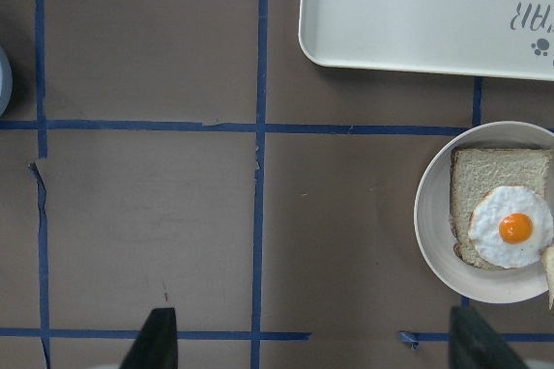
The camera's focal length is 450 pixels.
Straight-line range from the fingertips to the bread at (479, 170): 384mm.
